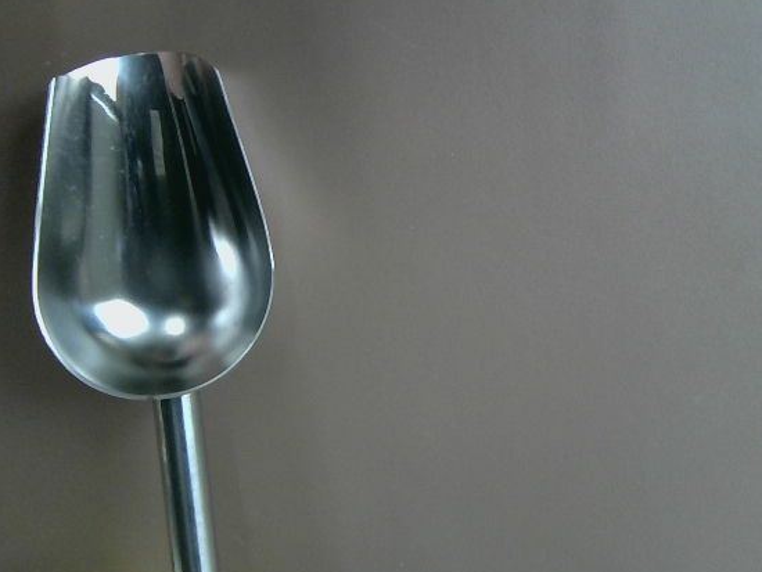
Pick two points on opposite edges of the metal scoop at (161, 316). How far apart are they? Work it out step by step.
True span ≈ 9.0 cm
Edges: (36, 310), (263, 321)
Span in the image = √((263 - 36)² + (321 - 310)²) = 227 px
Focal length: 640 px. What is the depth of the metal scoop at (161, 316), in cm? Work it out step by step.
Depth = focal length · true span / span in the image = 640 · 9.0 / 227 = 25.4 cm
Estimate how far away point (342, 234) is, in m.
0.305
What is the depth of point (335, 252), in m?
0.306
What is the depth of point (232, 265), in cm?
27.7
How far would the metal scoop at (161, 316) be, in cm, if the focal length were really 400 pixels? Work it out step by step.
Depth = focal length · true span / span in the image = 400 · 9.0 / 227 = 15.9 cm
